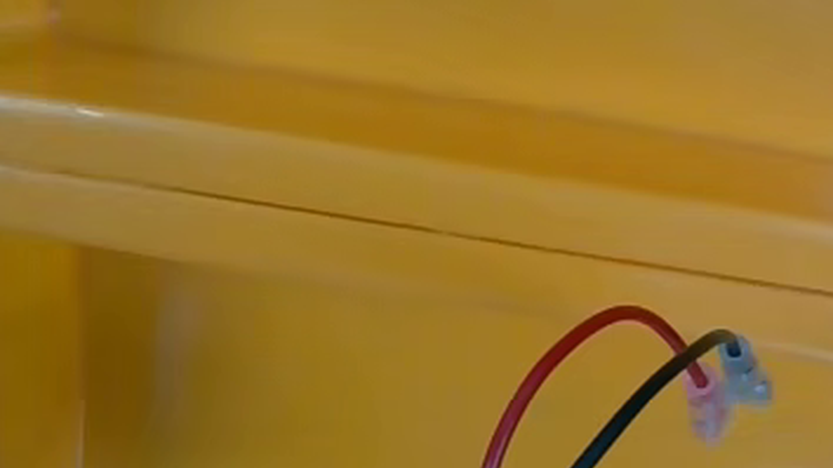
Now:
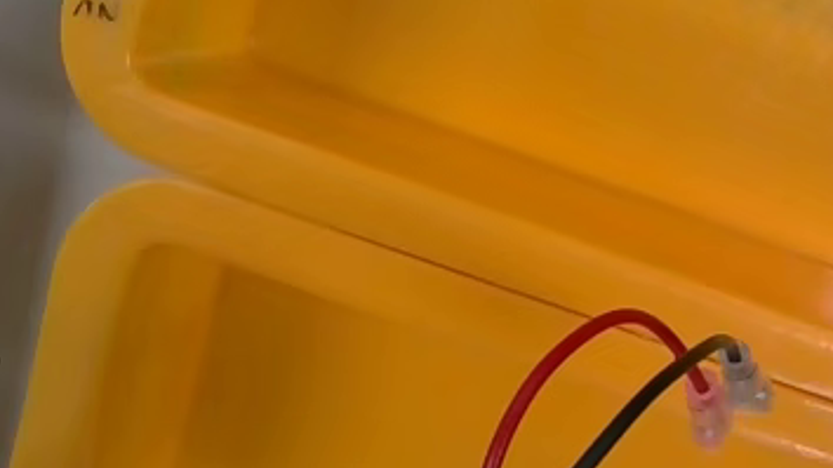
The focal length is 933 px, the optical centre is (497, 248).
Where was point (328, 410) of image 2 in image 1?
[224, 379]
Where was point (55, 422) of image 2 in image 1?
out of view
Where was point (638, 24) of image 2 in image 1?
out of view
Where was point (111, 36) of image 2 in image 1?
out of view
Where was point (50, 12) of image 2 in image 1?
out of view
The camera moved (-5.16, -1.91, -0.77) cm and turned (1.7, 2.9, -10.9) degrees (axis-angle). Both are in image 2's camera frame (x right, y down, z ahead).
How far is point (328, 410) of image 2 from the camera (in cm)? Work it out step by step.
In image 1: (224, 379)
Lens distortion: small
Corrected for the turn = (224, 379) rotated by (-1.7, -2.9, 10.9) degrees = (148, 350)
Parallax in x = 148 - 328 = -180 px
Pixels from centre = 148 - 497 = -349 px
Depth = (focal length * move right - pixels from centre * move ahead) / parallax = (933 * (-5.16) - (-349) * (-0.77)) / (-180) = (-4814.28 - 268.73) / (-180) = -5083.01 / (-180) = 28.2 cm
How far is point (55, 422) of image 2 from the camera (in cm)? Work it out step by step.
In image 1: out of view, so can't triangulate
Depth ≈ 21.3 cm
